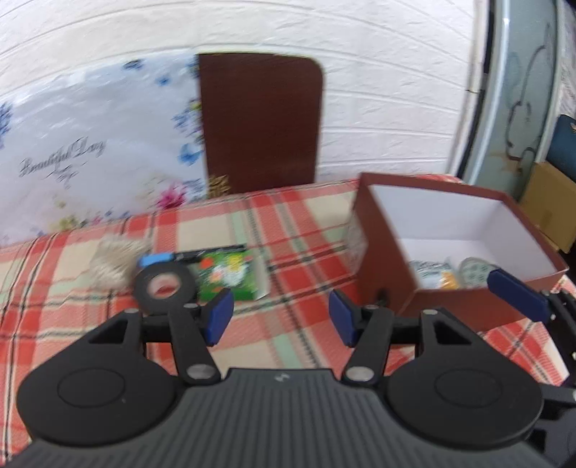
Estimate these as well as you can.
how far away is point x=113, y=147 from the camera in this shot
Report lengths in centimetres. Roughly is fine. 33 centimetres
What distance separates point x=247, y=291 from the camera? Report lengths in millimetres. 277 millimetres
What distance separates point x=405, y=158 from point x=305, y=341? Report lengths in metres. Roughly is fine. 0.54 metres
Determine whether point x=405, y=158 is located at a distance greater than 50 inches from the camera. No
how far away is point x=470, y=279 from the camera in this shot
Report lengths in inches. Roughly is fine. 11 inches
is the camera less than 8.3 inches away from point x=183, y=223 No
